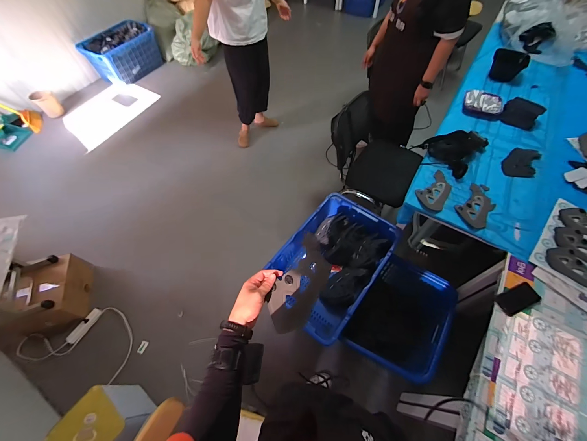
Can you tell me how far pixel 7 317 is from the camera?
148.9 centimetres

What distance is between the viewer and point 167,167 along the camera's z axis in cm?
220.9

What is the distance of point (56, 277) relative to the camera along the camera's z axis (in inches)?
64.02

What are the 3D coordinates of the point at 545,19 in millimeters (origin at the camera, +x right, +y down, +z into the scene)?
(1578, -1258, 1625)

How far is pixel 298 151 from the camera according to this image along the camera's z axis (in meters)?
2.27

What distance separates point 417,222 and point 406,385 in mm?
1044

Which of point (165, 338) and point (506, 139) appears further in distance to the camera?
point (165, 338)

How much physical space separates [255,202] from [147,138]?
1.07 meters

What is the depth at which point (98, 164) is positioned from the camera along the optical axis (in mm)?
1983

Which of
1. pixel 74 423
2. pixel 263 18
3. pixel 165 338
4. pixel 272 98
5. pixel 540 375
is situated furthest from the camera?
pixel 272 98

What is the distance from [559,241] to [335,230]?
3.122 feet

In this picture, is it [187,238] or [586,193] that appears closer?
[586,193]

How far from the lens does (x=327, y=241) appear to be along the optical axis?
4.599ft

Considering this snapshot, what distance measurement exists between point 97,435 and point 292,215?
169.4cm

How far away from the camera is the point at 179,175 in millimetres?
2242

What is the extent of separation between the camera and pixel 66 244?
1.80m

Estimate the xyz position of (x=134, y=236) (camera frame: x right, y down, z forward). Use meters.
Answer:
(-1.212, 0.122, 1.984)

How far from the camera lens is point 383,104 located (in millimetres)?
1788

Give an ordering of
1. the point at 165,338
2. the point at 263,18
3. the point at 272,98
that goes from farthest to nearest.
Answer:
the point at 272,98, the point at 263,18, the point at 165,338

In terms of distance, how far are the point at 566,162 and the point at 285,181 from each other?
175.6cm

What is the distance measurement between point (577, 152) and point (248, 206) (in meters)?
2.15

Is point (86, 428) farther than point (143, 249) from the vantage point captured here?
No

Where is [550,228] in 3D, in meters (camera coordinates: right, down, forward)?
(1.091, 0.034, 1.103)
